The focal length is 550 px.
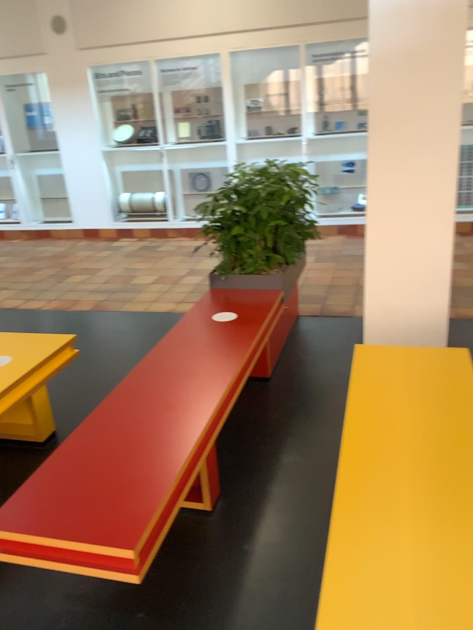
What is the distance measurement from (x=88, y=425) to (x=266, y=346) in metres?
1.28

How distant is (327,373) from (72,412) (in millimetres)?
1505

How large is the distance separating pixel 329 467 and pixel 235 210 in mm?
1779

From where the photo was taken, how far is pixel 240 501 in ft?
7.70

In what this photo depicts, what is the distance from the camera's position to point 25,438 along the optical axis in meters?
2.77

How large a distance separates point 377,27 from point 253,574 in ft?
9.01

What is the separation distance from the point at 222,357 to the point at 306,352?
1.12 m

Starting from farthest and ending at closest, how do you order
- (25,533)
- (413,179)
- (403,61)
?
(413,179) → (403,61) → (25,533)

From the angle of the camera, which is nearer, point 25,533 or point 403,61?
point 25,533

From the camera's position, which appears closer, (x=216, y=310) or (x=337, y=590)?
(x=337, y=590)

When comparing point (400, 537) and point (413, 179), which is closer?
point (400, 537)

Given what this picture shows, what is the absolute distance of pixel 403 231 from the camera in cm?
333

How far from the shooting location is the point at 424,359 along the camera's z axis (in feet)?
7.97

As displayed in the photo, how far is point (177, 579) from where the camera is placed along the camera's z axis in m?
1.98

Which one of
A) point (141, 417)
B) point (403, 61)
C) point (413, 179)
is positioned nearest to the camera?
point (141, 417)

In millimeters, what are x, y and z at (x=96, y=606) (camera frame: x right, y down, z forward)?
(-479, 997, 1903)

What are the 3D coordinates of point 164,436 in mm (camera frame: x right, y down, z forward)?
(-267, 450, 2065)

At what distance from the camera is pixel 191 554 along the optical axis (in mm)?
2092

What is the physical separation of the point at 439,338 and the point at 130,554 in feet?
8.43

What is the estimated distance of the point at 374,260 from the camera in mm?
3447

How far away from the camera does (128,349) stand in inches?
153

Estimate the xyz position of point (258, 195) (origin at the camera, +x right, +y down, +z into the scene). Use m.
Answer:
(0.14, -0.76, 3.50)

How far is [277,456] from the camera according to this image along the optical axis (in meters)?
2.62
